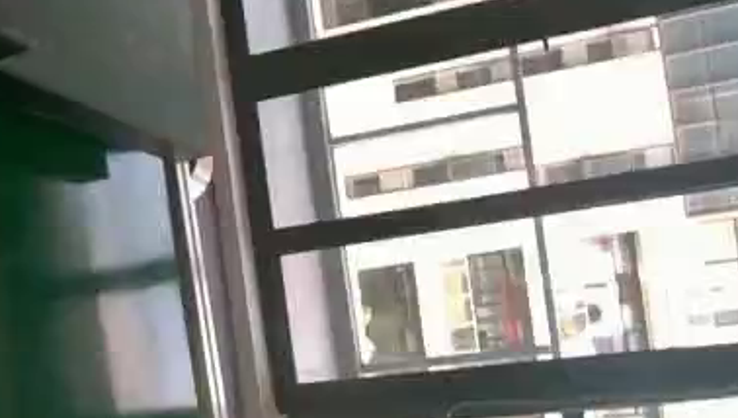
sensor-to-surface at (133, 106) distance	2.1 ft.
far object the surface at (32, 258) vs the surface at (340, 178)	The surface at (340, 178).
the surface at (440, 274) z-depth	9.7 ft.
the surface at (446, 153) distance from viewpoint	9.9 ft.
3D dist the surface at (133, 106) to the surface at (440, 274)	7.8 ft.
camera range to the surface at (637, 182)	8.7 ft.
